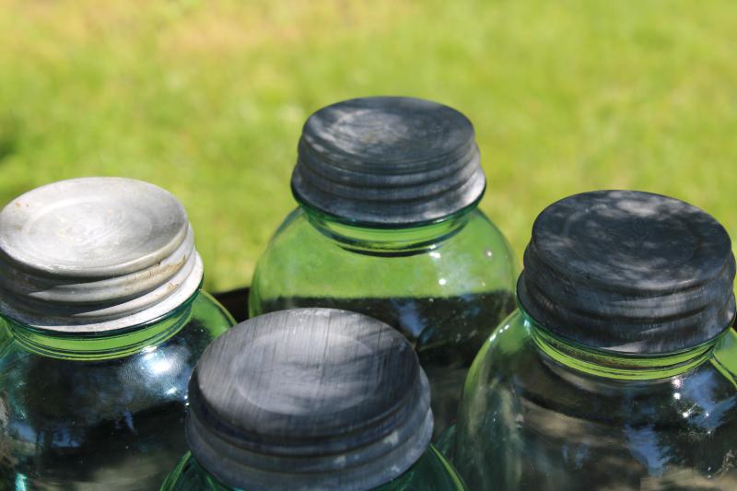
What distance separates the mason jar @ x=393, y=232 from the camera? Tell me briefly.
516 millimeters, roughly.
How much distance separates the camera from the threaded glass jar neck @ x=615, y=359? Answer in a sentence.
Its depth is about 440 millimeters.
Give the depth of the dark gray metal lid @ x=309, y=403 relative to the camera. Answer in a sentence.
It's roughly 392 millimeters from the lens.
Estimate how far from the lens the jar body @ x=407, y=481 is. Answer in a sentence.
The jar body @ x=407, y=481 sits about 417 millimeters away.
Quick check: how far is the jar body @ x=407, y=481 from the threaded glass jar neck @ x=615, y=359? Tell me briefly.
approx 79 millimeters
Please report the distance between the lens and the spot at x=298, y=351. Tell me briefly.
413 millimeters from the camera.
